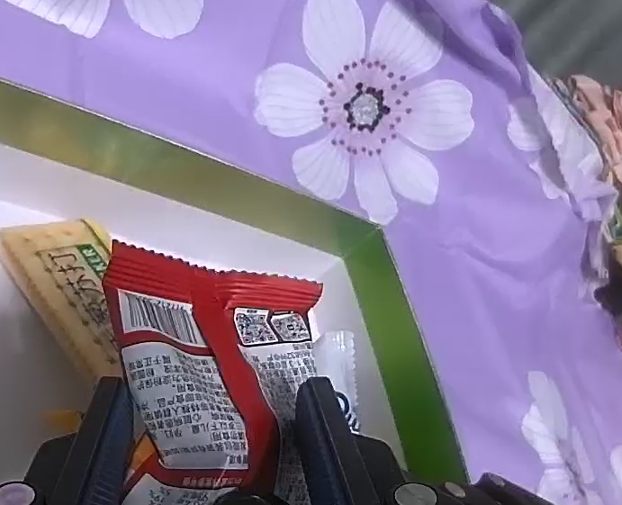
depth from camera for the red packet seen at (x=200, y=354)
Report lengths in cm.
11.9

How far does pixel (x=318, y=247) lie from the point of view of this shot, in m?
0.333

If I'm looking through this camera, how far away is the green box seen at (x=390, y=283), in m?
0.316

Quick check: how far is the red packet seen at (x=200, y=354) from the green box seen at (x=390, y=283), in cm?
20.9

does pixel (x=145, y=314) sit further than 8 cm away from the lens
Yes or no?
Yes.

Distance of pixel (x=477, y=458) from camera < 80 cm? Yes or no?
Yes.

